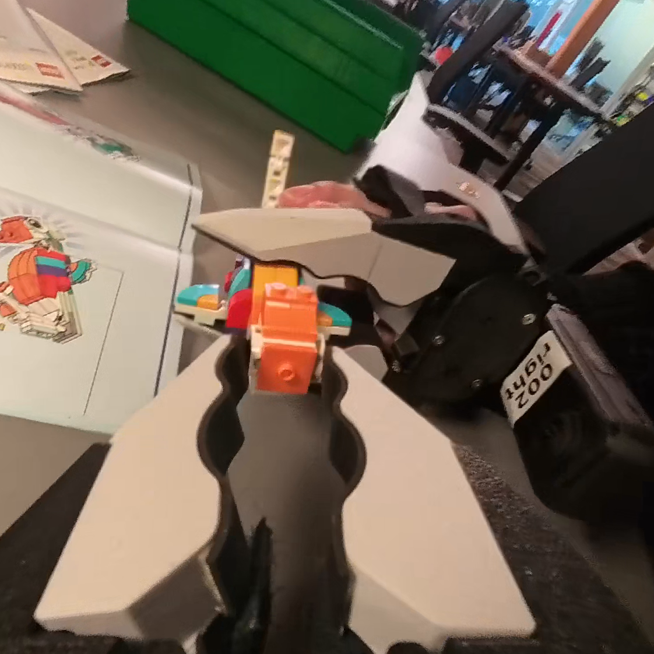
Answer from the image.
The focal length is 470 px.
Give me the depth of pixel (477, 403). Report lengths in centimeters. Just the number.
29.5

Please report the distance between the lens and pixel (432, 47). Report lengths in centimeters. Just the number.
402.3

I'm checking: pixel (501, 495) further than 10cm from the camera?
no

depth check: pixel (611, 262) vs pixel (404, 583), which is farther
pixel (611, 262)

How far does the camera sit from pixel (284, 447), in centimeters? Just the number.
19.9

Tell me the distance from the viewpoint to pixel (315, 404). Report lengths in centimeters. Just the number.
22.9

